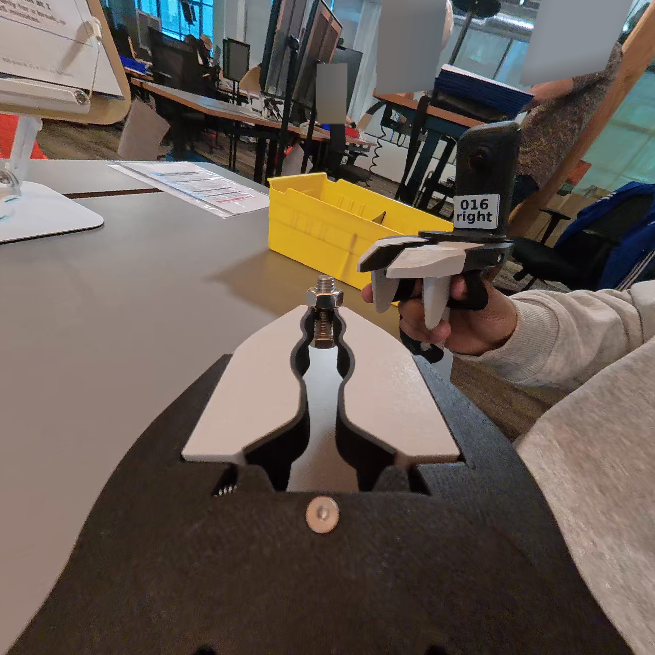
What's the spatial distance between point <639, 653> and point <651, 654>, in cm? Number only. 0.4
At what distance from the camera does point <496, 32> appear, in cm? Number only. 462.2
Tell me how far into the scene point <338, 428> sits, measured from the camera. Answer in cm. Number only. 7.4
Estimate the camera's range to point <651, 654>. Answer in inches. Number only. 5.5
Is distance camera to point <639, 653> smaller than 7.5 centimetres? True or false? False.
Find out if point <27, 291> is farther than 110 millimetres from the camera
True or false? True.
